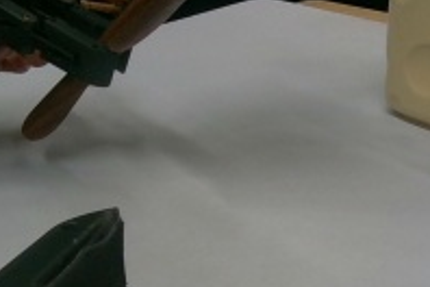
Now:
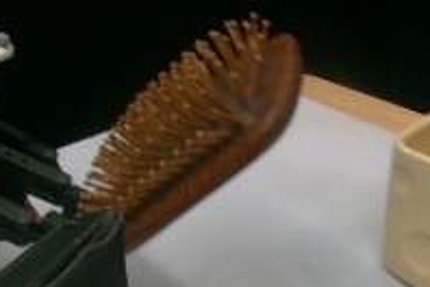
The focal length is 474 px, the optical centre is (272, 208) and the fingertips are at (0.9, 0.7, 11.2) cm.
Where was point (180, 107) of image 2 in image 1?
out of view
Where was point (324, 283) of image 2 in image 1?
[325, 125]
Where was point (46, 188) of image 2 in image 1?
[51, 6]
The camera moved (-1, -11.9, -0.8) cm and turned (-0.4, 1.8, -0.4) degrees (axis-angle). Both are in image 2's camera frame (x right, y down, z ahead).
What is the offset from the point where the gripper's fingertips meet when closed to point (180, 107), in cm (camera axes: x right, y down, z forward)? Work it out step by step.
Match in image 1: out of view, so can't triangulate
Depth: about 20.3 cm
Right of the camera = (x - centre x) * depth / focal length = (180 - 272) * 20.3 / 474 = -3.9 cm
Down from the camera = (y - centre y) * depth / focal length = (107 - 208) * 20.3 / 474 = -4.3 cm
From the fingertips = (right, down, depth) - fingertips = (-3.9, -4.3, 20.3) - (0.9, 0.7, 11.2) = (-4.8, -5.0, 9.1) cm
Would the fingertips close on that exact spot? no
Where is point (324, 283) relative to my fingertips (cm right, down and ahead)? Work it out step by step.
Match in image 1: (325, 125)
Lens distortion: small
Without the rotation = (325, 125) rotated by (0.4, -1.8, 0.4) degrees = (311, 122)
Parallax in y = 122 - 283 = -161 px
Pixels from centre = 122 - 208 = -86 px
Depth = (focal length * move down - pixels from centre * move ahead) / parallax = (474 * (-11.9) - (-86) * (-0.8)) / (-161) = (-5640.6 - 68.8) / (-161) = -5709.4 / (-161) = 35.5 cm
Right of the camera = (x - centre x) * depth / focal length = (324 - 272) * 35.5 / 474 = 3.9 cm
Down from the camera = (y - centre y) * depth / focal length = (283 - 208) * 35.5 / 474 = 5.6 cm
From the fingertips = (right, down, depth) - fingertips = (3.9, 5.6, 35.5) - (0.9, 0.7, 11.2) = (3.0, 4.9, 24.3) cm
Would the fingertips close on that exact spot? no
